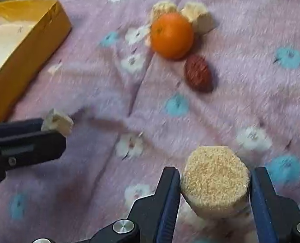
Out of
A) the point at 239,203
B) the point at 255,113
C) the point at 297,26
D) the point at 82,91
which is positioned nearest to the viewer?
the point at 239,203

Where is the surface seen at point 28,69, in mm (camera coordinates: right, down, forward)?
(-133, -52, 274)

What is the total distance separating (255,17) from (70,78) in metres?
0.175

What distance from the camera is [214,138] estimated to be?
6.44 inches

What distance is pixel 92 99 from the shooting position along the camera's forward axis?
22.4 cm

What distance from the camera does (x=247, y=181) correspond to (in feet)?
0.362

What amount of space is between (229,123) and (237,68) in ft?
0.149

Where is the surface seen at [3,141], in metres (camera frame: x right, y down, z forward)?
(-0.085, 0.013, 0.143)

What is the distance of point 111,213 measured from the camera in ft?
0.539

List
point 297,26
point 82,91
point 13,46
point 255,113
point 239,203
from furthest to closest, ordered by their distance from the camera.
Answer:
point 13,46 → point 82,91 → point 297,26 → point 255,113 → point 239,203

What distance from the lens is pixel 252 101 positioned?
0.166m

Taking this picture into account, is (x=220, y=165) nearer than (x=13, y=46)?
Yes

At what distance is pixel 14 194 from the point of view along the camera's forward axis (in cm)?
20.7

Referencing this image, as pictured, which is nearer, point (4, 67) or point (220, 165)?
point (220, 165)

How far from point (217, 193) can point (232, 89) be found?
8.8cm

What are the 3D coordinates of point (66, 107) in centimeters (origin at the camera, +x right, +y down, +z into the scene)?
(-7.3, -1.1, 23.3)

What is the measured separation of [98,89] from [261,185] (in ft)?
0.533

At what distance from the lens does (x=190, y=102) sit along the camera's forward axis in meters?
0.185

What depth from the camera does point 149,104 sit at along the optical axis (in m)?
0.198

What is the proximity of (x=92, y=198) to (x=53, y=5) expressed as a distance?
217mm

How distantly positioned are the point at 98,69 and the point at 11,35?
0.738ft

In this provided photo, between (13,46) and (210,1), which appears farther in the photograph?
(13,46)

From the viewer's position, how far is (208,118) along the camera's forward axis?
17.2 cm
